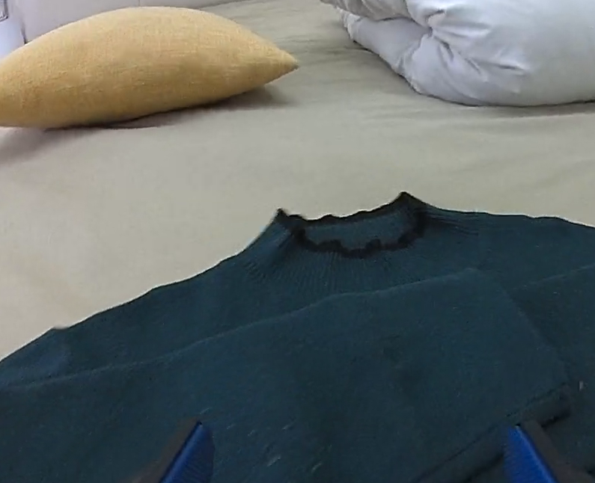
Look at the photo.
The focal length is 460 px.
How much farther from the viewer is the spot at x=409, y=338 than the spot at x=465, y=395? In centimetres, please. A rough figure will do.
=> Just about 3 centimeters.
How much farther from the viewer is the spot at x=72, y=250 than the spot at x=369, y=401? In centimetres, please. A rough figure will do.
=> Just about 12 centimeters.
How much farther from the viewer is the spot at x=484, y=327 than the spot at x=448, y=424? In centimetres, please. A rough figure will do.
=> Just about 4 centimeters.
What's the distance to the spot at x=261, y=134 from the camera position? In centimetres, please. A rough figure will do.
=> Maybe 44 centimeters.
